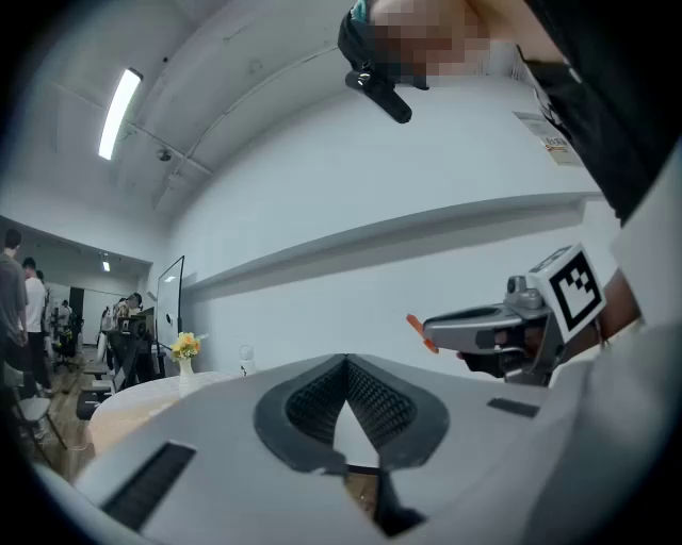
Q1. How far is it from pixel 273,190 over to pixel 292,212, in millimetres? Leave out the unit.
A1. 318

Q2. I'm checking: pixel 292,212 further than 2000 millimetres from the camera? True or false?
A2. False.

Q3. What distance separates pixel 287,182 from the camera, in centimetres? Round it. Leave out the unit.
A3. 96

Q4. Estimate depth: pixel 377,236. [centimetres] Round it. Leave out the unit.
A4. 84

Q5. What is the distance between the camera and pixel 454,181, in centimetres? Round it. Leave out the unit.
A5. 60

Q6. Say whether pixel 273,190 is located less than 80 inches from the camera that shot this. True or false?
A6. True.

